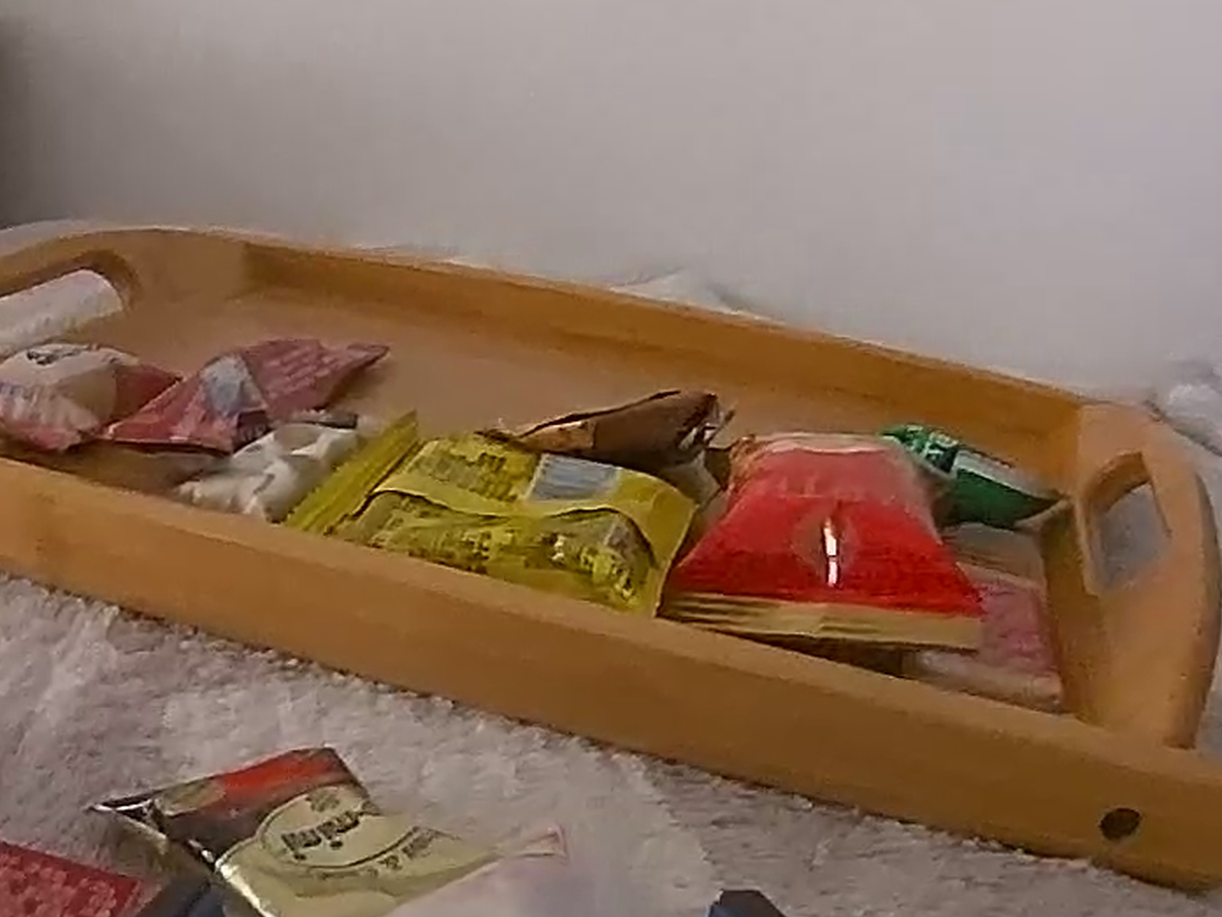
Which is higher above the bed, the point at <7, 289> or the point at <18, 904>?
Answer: The point at <7, 289> is higher.
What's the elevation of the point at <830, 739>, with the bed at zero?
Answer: Its height is 0.018 m.
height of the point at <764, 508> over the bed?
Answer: It's 0.041 m up.
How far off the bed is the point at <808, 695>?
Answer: Its height is 0.026 m.
